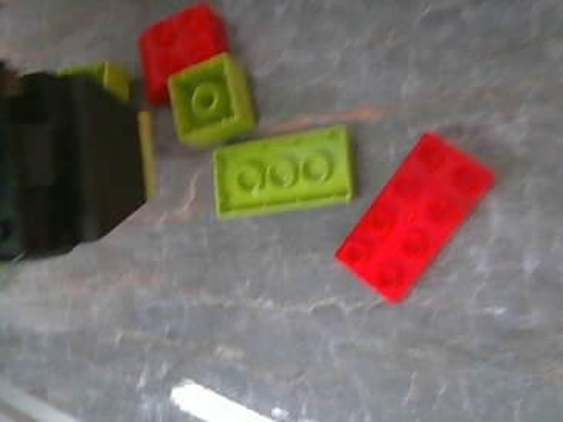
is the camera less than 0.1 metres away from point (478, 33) No.
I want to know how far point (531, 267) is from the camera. 0.240 metres.
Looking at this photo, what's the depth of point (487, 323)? 0.244 metres.
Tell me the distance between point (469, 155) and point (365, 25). 0.075 metres.
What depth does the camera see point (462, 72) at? 0.257 metres.
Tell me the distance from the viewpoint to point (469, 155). 0.253 metres.
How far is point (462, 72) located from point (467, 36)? 0.015 metres.
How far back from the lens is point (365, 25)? 0.275 metres.
